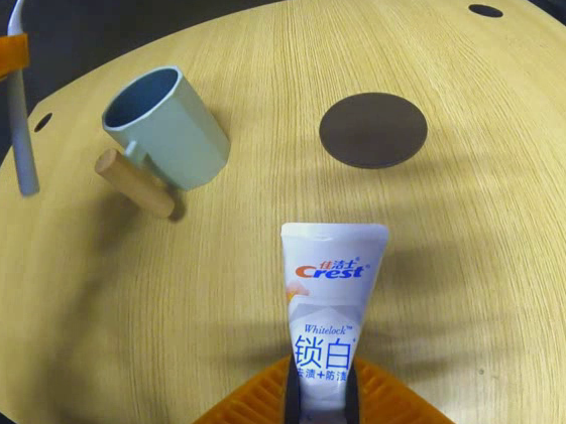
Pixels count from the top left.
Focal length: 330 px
toothpaste visible? Return a boolean. -> true
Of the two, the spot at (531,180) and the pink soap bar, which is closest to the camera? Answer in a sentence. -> I can't spot any pink soap bar.
